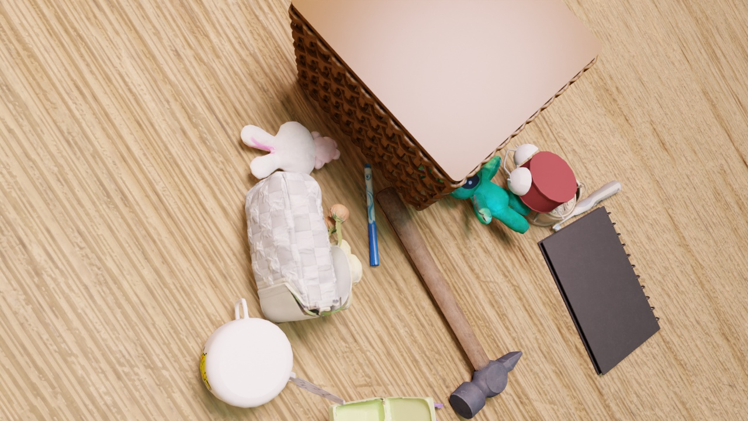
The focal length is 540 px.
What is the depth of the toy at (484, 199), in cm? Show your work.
Edge pixels: (474, 174), (523, 233)
Real size ~ 11.3 cm
Apparent size = sqrt((523 - 474)**2 + (233 - 174)**2) = 77 px
Depth = focal length * real size / apparent size = 540 * 11.3 / 77 = 79.2 cm
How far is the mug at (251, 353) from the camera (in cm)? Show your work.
Edge pixels: (276, 324), (216, 398)
Real size ~ 10.4 cm
Apparent size = sqrt((276 - 216)**2 + (398 - 324)**2) = 95 px
Depth = focal length * real size / apparent size = 540 * 10.4 / 95 = 59.1 cm
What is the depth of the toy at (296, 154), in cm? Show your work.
Edge pixels: (250, 163), (339, 154)
Real size ~ 11.5 cm
Apparent size = sqrt((339 - 250)**2 + (163 - 154)**2) = 89 px
Depth = focal length * real size / apparent size = 540 * 11.5 / 89 = 69.8 cm
